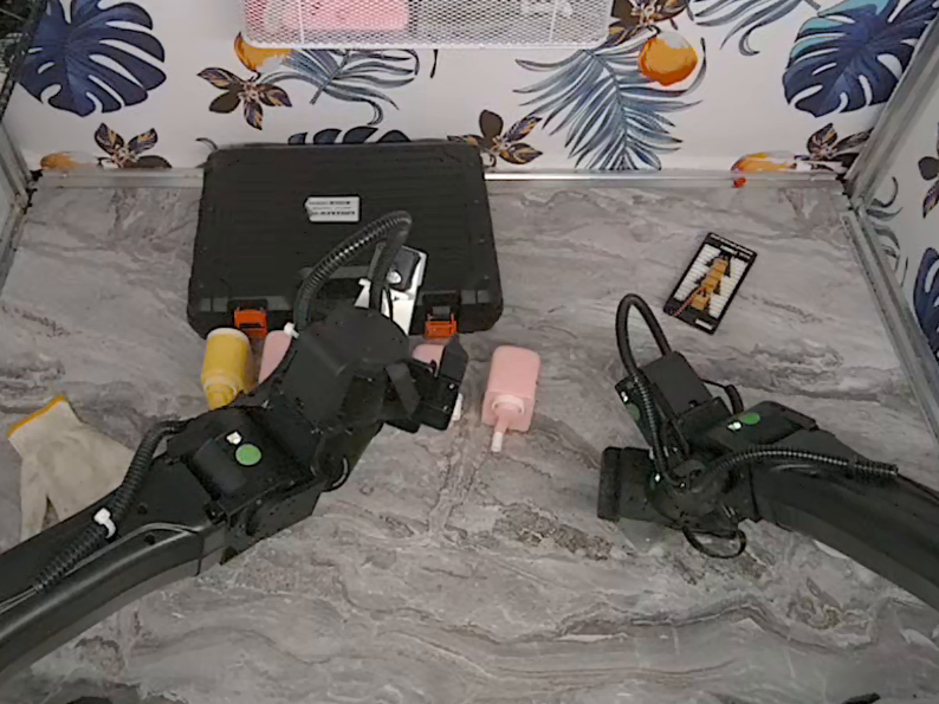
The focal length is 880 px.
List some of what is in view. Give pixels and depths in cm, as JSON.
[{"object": "black plastic tool case", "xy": [264, 212], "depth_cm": 110.9}]
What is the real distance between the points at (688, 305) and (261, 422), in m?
0.651
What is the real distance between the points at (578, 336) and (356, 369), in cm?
58.3
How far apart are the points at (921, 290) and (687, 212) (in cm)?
30.8
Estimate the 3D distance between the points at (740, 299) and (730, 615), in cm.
40.4
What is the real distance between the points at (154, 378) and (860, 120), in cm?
99.6
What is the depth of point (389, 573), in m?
0.893
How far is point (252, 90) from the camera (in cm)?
118.1
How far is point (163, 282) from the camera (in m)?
1.126
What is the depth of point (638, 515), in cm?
79.7
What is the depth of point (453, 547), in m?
0.909
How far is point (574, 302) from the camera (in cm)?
111.6
